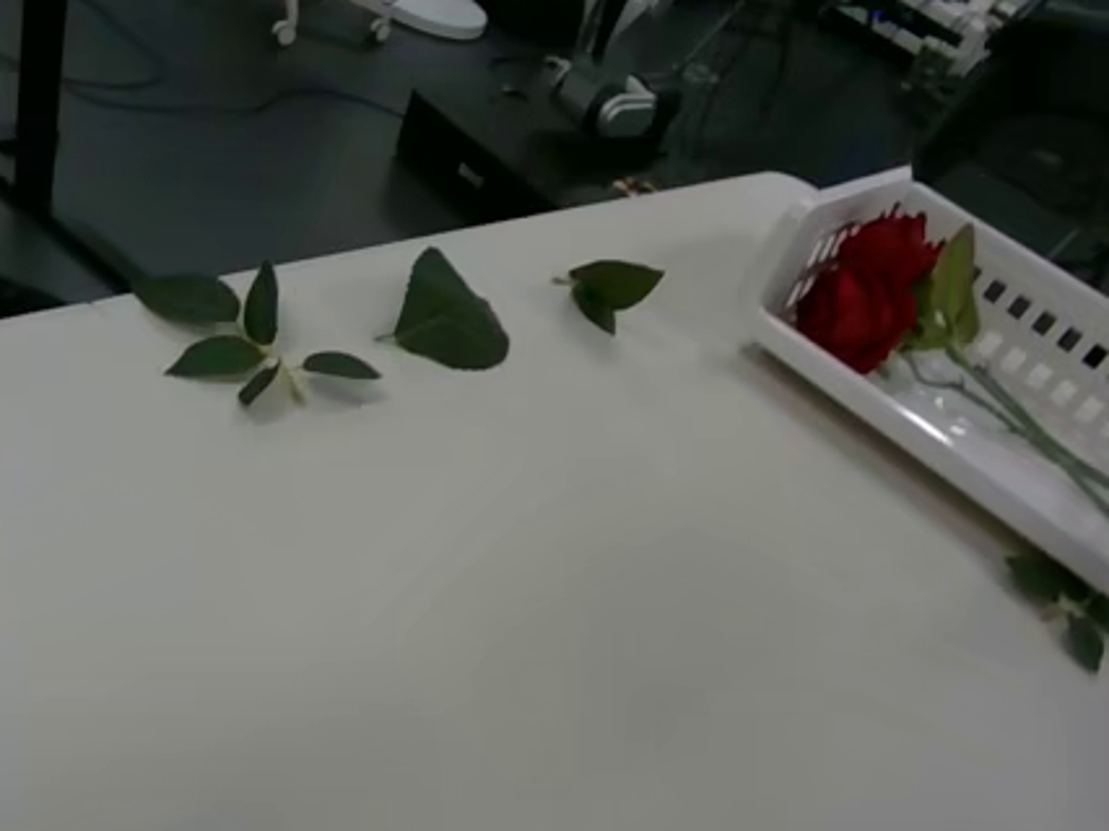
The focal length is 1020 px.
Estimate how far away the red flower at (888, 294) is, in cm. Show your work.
Real size ≈ 8.6 cm
Endpoints: (836, 254), (918, 317)
Size in pixels = √((918 − 836)² + (317 − 254)²) = 103 px
Distance = focal length × real size / size in pixels = 1020 × 8.6 / 103 = 85.2 cm
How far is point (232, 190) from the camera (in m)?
2.293
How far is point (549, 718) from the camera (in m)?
0.473
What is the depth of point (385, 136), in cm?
278.1
